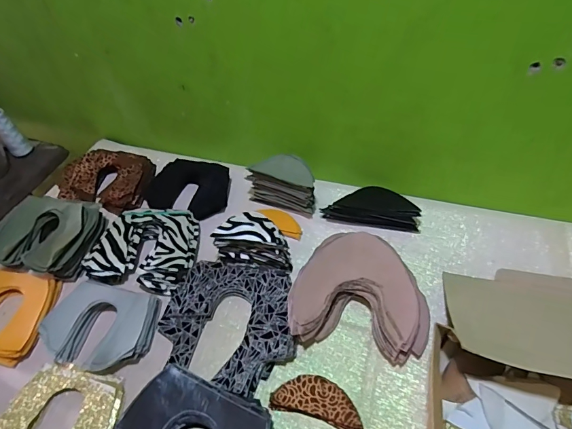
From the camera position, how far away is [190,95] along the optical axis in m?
0.703

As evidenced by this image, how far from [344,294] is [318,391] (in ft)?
0.470

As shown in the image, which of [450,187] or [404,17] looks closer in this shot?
[404,17]

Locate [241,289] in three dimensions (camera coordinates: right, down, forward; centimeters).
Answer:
(-6.8, 11.5, 58.4)

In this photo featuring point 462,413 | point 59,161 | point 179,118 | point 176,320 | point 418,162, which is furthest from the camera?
point 59,161

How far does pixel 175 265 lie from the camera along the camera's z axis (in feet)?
1.956

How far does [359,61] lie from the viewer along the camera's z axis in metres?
0.561

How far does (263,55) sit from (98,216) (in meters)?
0.404

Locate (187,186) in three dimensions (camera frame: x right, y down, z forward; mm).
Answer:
(-195, -56, 761)

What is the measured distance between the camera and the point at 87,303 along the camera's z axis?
0.574 meters

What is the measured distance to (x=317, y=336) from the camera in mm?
542

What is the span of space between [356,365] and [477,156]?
0.375 metres

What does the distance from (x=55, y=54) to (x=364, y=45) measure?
1.943 feet

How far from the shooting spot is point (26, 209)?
659 millimetres

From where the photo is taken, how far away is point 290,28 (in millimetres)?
563

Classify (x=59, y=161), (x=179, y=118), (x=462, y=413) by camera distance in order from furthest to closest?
(x=59, y=161), (x=179, y=118), (x=462, y=413)

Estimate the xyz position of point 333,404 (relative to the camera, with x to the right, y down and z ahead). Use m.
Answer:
(0.059, 0.238, 0.477)

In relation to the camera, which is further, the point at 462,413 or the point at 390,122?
the point at 390,122

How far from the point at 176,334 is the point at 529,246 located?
566 millimetres

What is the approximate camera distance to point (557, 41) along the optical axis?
0.459m

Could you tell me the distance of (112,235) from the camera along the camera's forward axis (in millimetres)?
632

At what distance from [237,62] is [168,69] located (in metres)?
0.136

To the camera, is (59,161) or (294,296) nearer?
(294,296)
